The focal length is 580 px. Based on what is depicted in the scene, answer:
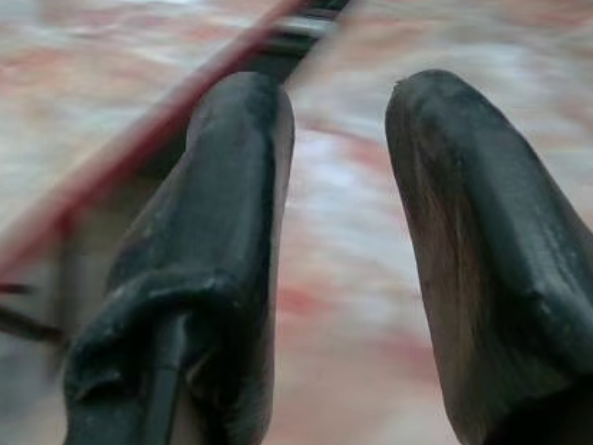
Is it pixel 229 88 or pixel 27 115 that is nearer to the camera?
pixel 229 88

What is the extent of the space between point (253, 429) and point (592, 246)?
0.153 feet

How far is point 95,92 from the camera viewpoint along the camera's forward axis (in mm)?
469

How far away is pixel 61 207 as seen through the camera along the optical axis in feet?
1.175

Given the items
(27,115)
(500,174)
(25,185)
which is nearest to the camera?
(500,174)

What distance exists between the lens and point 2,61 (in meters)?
0.511

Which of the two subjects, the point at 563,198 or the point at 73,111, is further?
the point at 73,111

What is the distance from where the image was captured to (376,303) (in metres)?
0.273

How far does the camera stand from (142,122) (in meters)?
0.445

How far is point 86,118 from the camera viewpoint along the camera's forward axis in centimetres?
43.5

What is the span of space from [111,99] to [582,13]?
0.671 meters

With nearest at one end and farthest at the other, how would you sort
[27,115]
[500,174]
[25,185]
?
[500,174] < [25,185] < [27,115]

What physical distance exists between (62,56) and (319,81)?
23.4 cm

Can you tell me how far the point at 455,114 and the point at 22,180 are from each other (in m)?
0.342

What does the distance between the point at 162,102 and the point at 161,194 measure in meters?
0.422

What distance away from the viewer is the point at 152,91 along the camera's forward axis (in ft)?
1.579

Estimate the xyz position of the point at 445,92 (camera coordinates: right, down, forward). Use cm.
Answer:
(2.2, -1.9, 8.2)

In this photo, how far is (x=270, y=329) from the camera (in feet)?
0.231

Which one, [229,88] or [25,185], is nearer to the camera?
[229,88]

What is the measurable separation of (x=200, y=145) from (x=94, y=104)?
0.418m

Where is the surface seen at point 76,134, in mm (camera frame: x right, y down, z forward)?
(-155, -63, 414)

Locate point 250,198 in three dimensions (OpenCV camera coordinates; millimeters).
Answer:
(-5, -3, 65)

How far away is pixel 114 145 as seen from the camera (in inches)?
16.27
